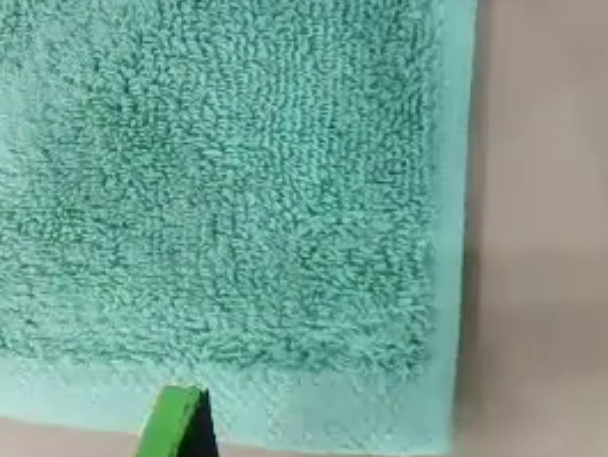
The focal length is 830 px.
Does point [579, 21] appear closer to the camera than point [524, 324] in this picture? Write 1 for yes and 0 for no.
1
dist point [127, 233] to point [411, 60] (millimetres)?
67 millimeters
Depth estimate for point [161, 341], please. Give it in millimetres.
177 millimeters
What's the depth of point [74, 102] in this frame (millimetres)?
160 millimeters
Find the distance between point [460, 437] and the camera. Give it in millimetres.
174 millimeters
